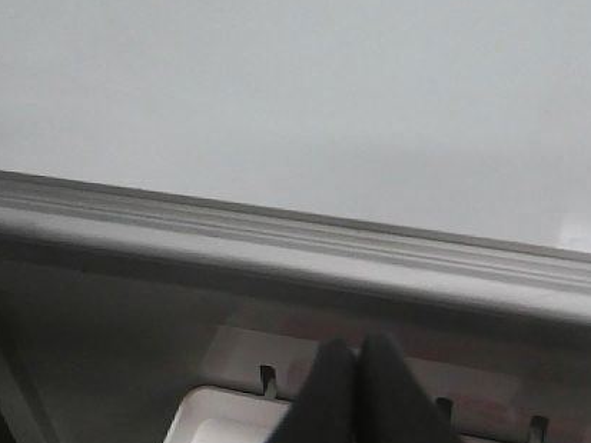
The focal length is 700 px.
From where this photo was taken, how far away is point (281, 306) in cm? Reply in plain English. Point (281, 306) has a depth from the camera of 22.8 cm.
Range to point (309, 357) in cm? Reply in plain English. The camera is separated from point (309, 357) by 27.9 cm.
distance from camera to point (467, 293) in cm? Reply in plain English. From the viewpoint of this photo, point (467, 293) is 20.0 cm away.
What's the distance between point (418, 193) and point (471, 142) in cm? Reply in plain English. Straight-line distance, point (418, 193) to point (471, 142): 2.2 cm.
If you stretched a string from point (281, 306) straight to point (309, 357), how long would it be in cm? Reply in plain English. Point (281, 306) and point (309, 357) are 5.8 cm apart.
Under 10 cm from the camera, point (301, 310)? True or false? False.
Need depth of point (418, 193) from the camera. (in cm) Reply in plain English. In camera coordinates, point (418, 193) has a depth of 20.8 cm.
